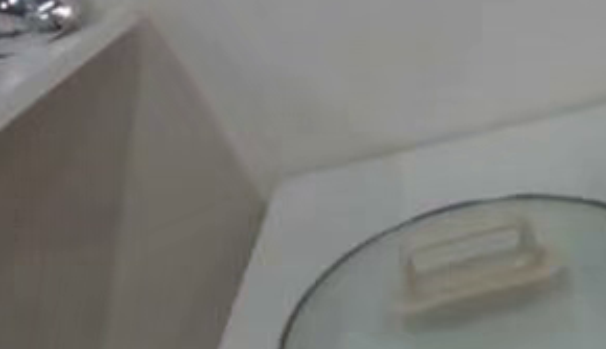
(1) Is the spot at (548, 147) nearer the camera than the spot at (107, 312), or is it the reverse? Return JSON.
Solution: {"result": "spot at (548, 147)"}
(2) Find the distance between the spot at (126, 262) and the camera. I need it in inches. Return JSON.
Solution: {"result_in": 33}
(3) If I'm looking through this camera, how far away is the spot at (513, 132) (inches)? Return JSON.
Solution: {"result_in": 26}
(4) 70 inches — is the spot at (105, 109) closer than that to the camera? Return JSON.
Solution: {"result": true}
